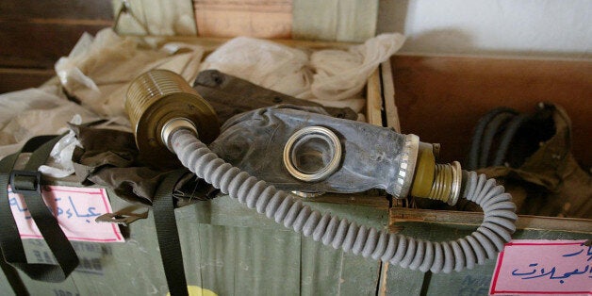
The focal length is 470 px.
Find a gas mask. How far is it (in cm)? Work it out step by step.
Location: (315, 169)
Edge pixels: (125, 104), (510, 237)
Apparent size = √((510 - 125)² + (237 - 104)²) = 407 px
Real size ≈ 51.0 cm
Distance = focal length × real size / apparent size = 470 × 51.0 / 407 = 58.9 cm
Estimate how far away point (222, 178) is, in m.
0.544
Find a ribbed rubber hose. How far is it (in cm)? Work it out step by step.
Location: (353, 232)
Edge pixels: (177, 156), (502, 246)
Apparent size = √((502 - 177)² + (246 - 156)²) = 337 px
Real size ≈ 38.3 cm
Distance = focal length × real size / apparent size = 470 × 38.3 / 337 = 53.4 cm
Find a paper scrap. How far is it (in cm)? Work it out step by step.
Location: (69, 213)
Edge pixels: (10, 205), (118, 226)
Apparent size = √((118 - 10)² + (226 - 205)²) = 110 px
Real size ≈ 16.2 cm
Distance = focal length × real size / apparent size = 470 × 16.2 / 110 = 69.2 cm
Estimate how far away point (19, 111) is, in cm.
88.1
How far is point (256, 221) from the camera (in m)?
0.650
